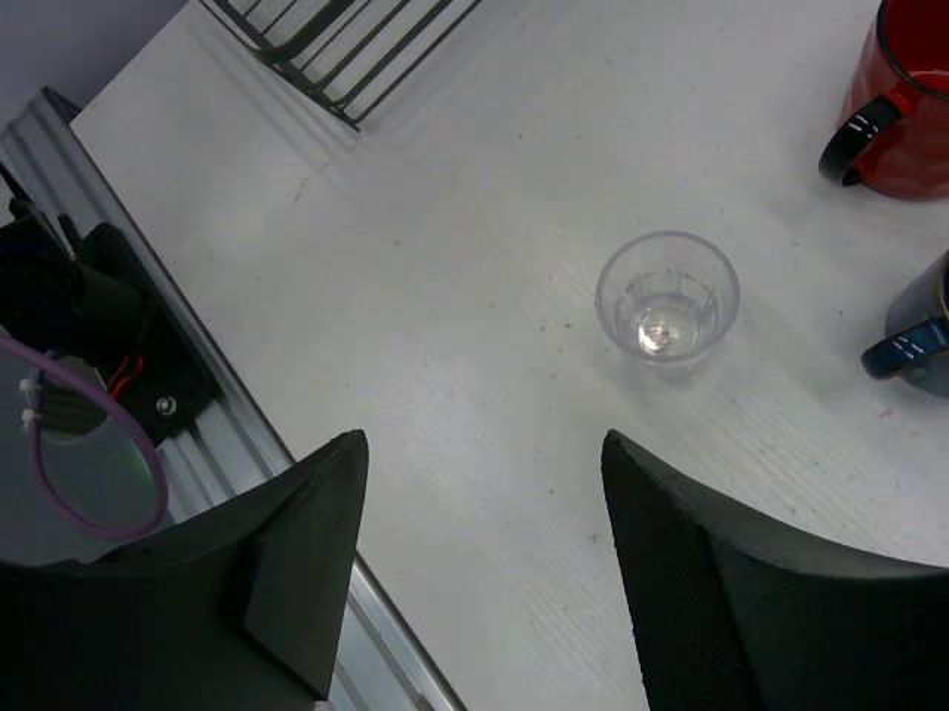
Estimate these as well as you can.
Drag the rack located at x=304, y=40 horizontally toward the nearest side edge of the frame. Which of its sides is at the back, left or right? Right
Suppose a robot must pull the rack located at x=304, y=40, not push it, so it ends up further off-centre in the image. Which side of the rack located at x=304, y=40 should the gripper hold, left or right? Left
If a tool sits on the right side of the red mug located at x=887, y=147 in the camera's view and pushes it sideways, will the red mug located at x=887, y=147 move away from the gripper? No
